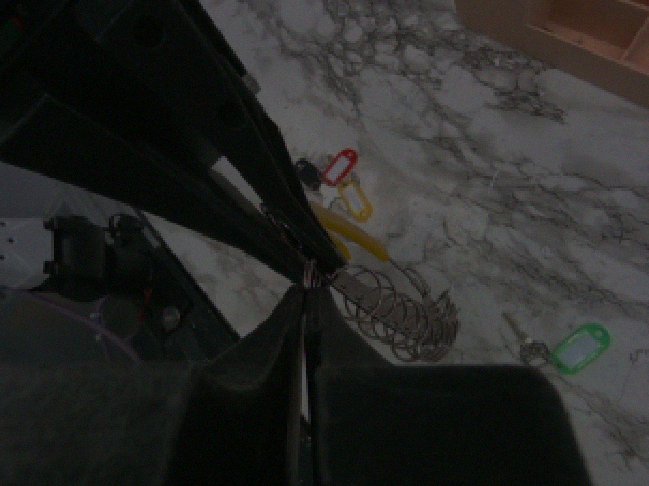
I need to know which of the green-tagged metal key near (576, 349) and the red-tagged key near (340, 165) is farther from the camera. The red-tagged key
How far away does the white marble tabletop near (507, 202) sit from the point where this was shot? Approximately 36.0cm
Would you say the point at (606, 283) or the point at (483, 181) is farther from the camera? The point at (483, 181)
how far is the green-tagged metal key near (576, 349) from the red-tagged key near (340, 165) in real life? Approximately 28.0cm
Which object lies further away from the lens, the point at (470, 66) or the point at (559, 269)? The point at (470, 66)
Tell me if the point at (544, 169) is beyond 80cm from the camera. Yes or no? No
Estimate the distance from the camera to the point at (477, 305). Approximately 35.6cm
